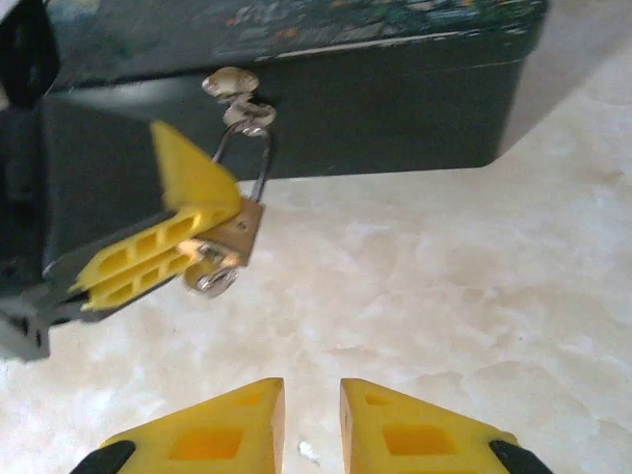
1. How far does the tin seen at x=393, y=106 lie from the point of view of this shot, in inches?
7.2 inches.
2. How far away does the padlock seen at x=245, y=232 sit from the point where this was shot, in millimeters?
152 millimeters.
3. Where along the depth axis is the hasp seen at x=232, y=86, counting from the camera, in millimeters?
173 millimeters.
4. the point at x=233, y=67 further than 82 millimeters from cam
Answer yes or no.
Yes.
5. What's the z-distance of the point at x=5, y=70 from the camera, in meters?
0.147 meters.
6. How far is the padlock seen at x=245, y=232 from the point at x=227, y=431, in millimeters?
90 millimeters.
